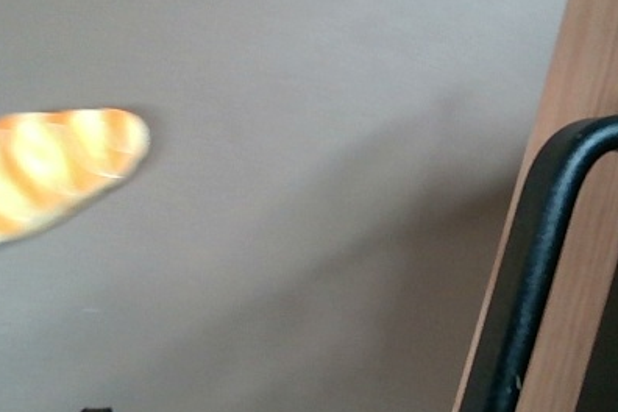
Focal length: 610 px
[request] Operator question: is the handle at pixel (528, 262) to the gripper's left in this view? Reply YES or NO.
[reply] NO
